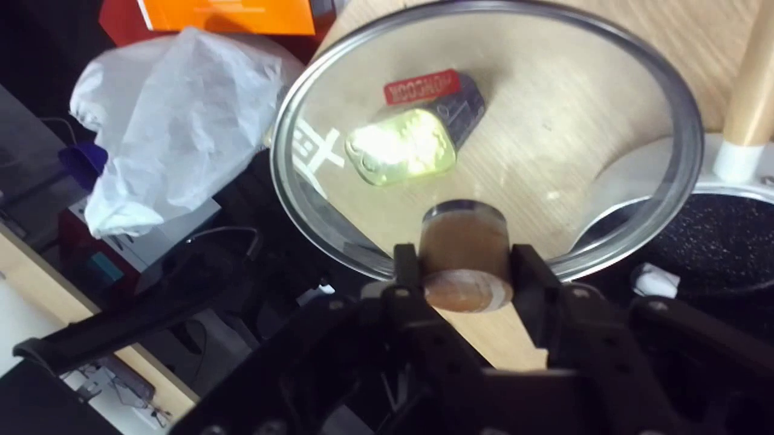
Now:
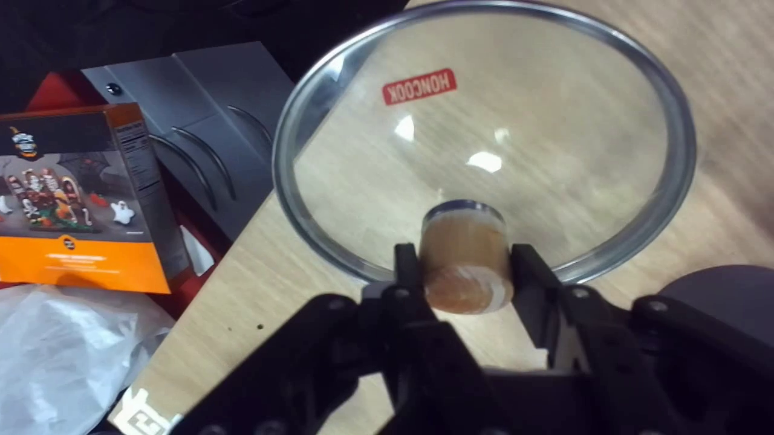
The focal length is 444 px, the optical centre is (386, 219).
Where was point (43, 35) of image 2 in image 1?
out of view
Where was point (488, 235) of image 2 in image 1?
moved
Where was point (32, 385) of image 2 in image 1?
[193, 114]
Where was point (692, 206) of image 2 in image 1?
out of view
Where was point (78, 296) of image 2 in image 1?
[227, 36]
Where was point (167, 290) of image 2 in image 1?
[312, 30]
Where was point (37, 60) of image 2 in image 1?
out of view
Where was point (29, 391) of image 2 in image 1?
[190, 119]
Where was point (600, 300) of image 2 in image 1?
on the gripper
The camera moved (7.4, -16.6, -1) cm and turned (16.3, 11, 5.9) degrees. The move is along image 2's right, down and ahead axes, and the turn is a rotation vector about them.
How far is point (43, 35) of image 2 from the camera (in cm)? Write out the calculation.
In image 1: out of view, so can't triangulate
Depth ≈ 132.8 cm
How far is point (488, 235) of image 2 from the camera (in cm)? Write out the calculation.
In image 1: it moved, so can't triangulate
Depth ≈ 15.9 cm
